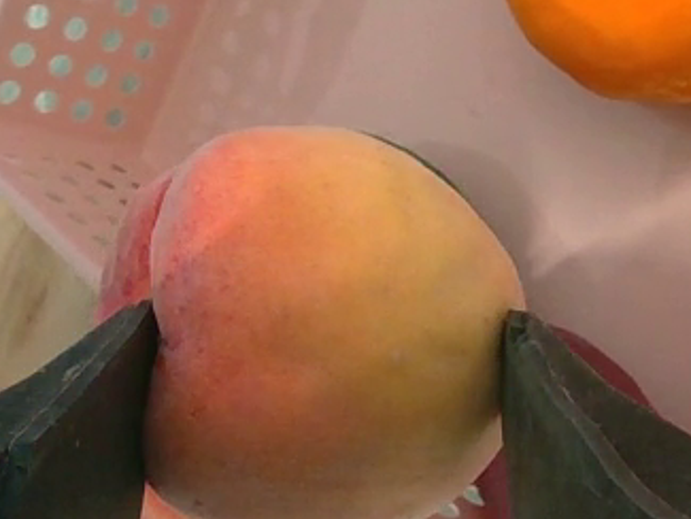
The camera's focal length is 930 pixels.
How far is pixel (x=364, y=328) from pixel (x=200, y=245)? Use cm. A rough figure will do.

3

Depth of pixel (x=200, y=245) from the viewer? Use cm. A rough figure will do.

13

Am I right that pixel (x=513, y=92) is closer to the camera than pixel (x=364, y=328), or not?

nope

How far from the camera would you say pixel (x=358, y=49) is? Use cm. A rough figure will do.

32

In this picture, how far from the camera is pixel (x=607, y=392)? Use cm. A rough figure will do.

11

